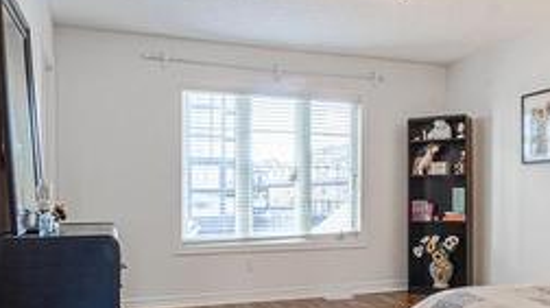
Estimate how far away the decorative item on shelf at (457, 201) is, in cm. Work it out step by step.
Endpoints: (459, 186), (456, 220)
True span ≈ 33.9 cm
Span in pixels = √((459 - 456)² + (220 - 186)²) = 34 px
Focal length ≈ 560 px
Depth = focal length × true span / span in pixels = 560 × 33.9 / 34 = 558.4 cm
